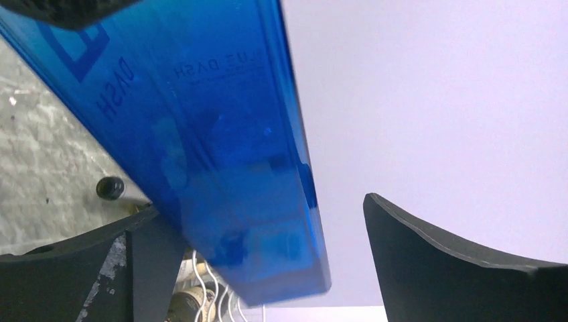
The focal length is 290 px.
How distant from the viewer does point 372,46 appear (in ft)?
2.158

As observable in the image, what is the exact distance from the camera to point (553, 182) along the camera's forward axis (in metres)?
0.682

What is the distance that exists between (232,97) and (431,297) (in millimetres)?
74

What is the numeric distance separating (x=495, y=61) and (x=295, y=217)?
72.9 centimetres

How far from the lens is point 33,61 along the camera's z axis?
0.061 m

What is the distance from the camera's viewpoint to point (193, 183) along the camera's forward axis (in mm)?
93

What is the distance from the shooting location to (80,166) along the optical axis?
352mm

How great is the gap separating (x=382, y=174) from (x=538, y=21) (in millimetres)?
453

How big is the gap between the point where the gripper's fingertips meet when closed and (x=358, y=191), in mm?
620

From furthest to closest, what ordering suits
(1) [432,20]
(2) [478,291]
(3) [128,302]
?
(1) [432,20], (3) [128,302], (2) [478,291]

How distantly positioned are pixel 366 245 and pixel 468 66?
0.493 m

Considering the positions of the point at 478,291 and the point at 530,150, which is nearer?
the point at 478,291

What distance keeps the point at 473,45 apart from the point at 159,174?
0.746 m

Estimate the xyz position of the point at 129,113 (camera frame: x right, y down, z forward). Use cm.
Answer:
(-4.0, -1.2, 7.2)

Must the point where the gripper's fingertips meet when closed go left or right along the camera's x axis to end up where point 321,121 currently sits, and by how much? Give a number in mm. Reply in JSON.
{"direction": "right", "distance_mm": 83}

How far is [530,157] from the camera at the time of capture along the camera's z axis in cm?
67.2

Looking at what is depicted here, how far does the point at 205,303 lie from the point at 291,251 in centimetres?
40.5

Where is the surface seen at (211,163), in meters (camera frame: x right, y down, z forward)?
(-0.023, 0.001, 0.088)

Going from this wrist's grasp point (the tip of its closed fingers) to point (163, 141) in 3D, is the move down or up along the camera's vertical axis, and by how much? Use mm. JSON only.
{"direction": "up", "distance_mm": 24}

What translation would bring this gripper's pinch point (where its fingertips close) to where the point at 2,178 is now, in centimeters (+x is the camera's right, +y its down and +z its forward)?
(-26.2, -0.2, 11.9)

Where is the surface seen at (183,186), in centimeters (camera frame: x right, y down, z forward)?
(-3.4, 0.9, 9.4)

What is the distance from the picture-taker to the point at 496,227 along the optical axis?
722mm

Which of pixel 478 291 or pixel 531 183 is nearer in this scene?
pixel 478 291

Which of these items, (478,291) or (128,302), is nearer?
(478,291)

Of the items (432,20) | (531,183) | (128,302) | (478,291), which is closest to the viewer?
(478,291)

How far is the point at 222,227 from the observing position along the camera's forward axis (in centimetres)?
11.3

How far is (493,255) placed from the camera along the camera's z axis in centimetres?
6.9
